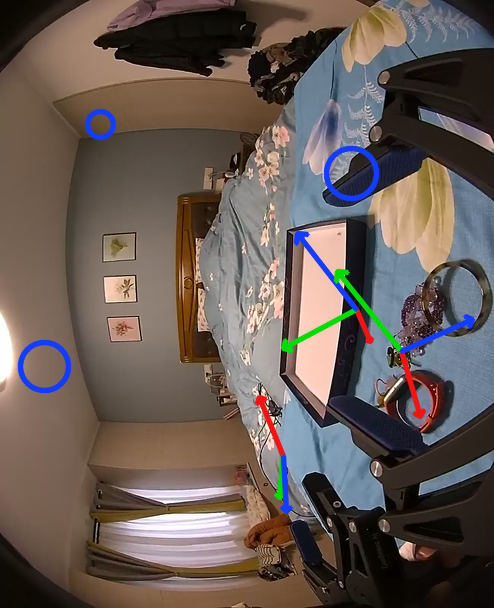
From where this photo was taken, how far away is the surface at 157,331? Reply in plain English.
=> It's 239.6 cm away.
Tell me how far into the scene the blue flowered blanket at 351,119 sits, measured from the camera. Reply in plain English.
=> Depth: 24.4 cm.
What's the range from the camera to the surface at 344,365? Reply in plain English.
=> I'd estimate 29.2 cm.
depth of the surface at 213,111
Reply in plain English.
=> Somewhere near 169.2 cm.
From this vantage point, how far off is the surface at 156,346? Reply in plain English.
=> It's about 242.5 cm away.
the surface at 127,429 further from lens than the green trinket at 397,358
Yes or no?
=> yes
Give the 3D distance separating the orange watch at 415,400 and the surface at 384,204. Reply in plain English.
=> About 21.9 cm apart.
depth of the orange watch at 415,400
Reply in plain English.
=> 18.8 cm from the camera.
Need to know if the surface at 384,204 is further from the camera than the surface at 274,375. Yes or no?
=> no
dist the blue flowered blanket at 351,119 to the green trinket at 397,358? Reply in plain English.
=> approx 32.7 cm
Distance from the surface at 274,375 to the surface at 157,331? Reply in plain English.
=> I'd say 208.9 cm.
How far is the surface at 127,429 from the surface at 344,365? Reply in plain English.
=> That's roughly 318.0 cm.
